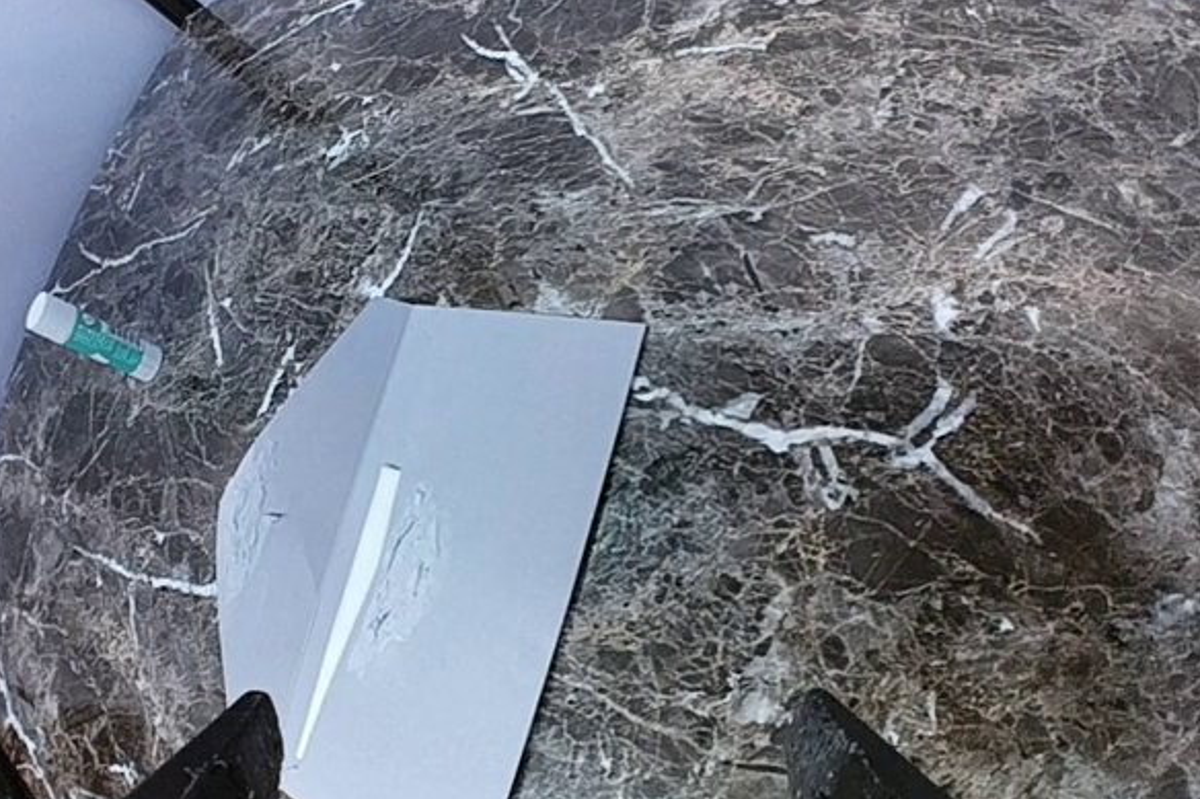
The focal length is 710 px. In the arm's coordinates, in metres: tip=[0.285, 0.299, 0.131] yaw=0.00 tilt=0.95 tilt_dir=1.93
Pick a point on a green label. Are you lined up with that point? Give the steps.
Green label: pixel (91, 339)
Spot straight below the gripper: (712, 698)
Gap right in the image ≈ -0.320 m
Gap up in the image ≈ 0.174 m
Image right, in the arm's axes = (cos(yaw), sin(yaw)) = (cos(0.00), sin(0.00)) = (1.000, 0.000)
Image up, in the arm's axes = (-sin(yaw), cos(yaw)) = (0.000, 1.000)
Move = gap right * image right + gap up * image up = -0.320 * (1.000, 0.000) + 0.174 * (0.000, 1.000) = (-0.320, 0.174) m
Goal = tip + move = (0.285, 0.299) + (-0.320, 0.174) = (-0.035, 0.473) m
Distance to move = sqrt((-0.320)^2 + 0.174^2) = 0.364 m
Lined up (within 0.02 m)? 0.364 >= 0.02, so no
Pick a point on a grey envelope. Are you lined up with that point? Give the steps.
Grey envelope: pixel (407, 514)
Spot straight below the gripper: (712, 698)
Gap right in the image ≈ -0.114 m
Gap up in the image ≈ 0.070 m
Image right, in the arm's axes = (cos(yaw), sin(yaw)) = (cos(0.00), sin(0.00)) = (1.000, 0.000)
Image up, in the arm's axes = (-sin(yaw), cos(yaw)) = (0.000, 1.000)
Move = gap right * image right + gap up * image up = -0.114 * (1.000, 0.000) + 0.070 * (0.000, 1.000) = (-0.114, 0.070) m
Goal = tip + move = (0.285, 0.299) + (-0.114, 0.070) = (0.171, 0.369) m
Distance to move = sqrt((-0.114)^2 + 0.070^2) = 0.134 m
Lined up (within 0.02 m)? 0.134 >= 0.02, so no
